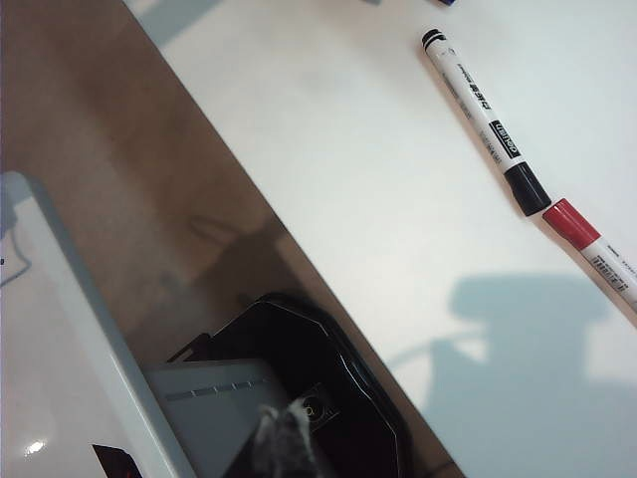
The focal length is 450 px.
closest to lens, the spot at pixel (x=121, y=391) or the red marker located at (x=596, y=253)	red marker located at (x=596, y=253)
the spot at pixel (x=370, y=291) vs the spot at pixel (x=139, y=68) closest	spot at pixel (x=370, y=291)
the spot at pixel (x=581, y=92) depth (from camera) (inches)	11.6
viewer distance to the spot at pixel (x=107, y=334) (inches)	15.4
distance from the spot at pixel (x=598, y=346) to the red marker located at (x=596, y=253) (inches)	2.2
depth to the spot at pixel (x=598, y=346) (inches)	10.7
